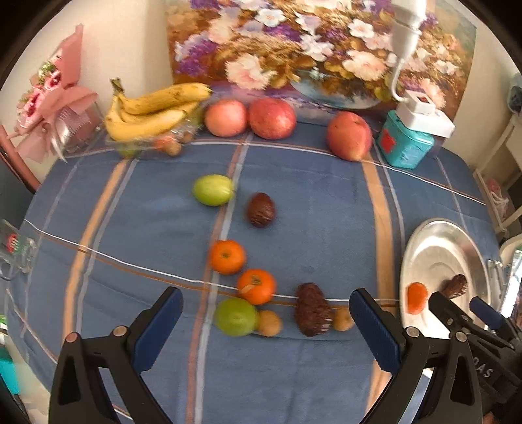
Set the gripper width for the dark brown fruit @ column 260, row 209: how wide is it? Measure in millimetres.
36mm
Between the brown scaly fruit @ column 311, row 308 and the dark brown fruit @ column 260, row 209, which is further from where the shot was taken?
the dark brown fruit
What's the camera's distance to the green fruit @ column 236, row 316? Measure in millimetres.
150mm
